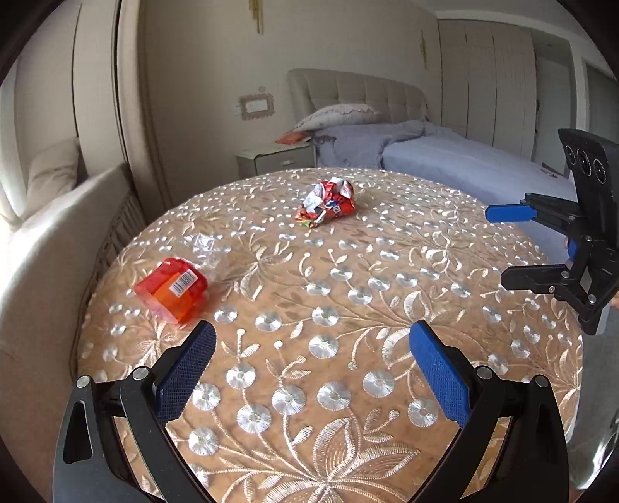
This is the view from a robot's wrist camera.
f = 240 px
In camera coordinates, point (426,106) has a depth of two hundred twenty-eight centimetres.
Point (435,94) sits two hundred forty-three centimetres from the camera.
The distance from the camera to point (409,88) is two hundred seven centimetres.
